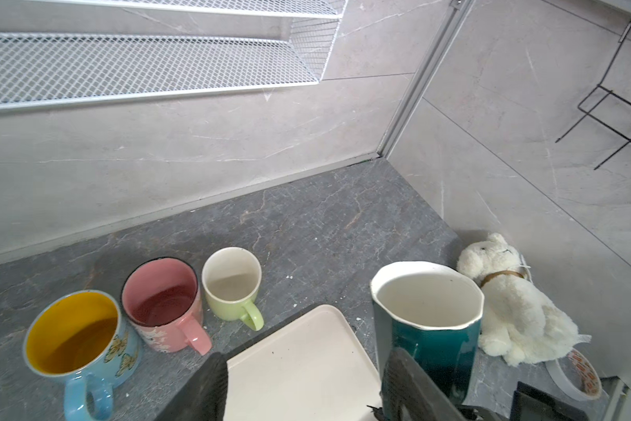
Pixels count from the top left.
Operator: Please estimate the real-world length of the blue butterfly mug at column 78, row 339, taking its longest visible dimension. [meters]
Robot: 0.128 meters
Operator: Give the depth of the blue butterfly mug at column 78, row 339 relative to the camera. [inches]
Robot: 13.4 inches
